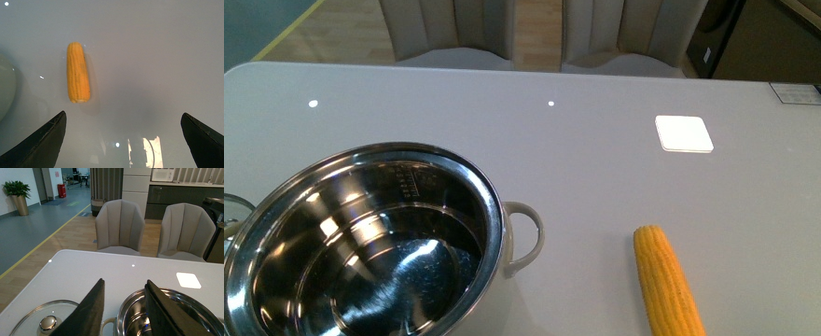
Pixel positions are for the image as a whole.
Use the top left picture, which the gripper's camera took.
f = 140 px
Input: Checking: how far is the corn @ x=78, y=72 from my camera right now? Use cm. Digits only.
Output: 32.0
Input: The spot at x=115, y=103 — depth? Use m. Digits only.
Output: 0.344
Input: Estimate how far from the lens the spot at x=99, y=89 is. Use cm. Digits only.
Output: 35.7
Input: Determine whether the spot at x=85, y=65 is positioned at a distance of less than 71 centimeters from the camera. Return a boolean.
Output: True
